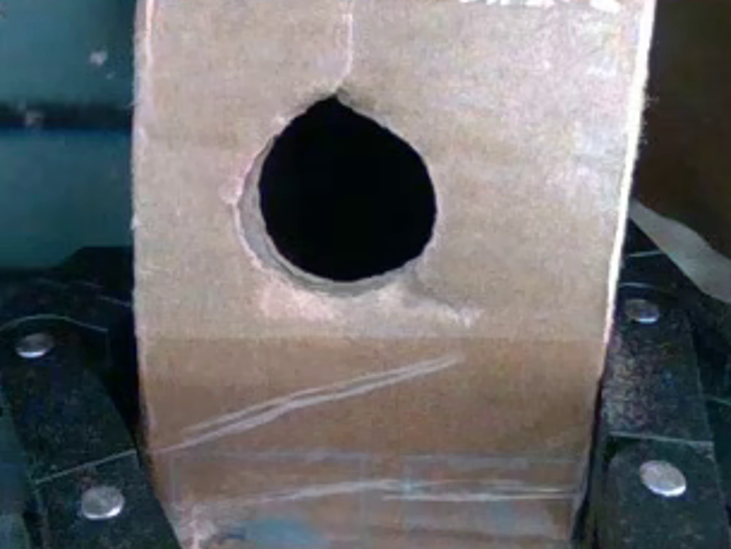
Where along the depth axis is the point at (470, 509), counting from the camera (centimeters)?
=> ~12.0 cm
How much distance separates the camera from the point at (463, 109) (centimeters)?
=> ~10.2 cm
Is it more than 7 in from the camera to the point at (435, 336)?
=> no
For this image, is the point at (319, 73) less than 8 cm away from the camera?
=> no
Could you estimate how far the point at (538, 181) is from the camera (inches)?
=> ~4.2 in
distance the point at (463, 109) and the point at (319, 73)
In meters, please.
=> ~0.015 m
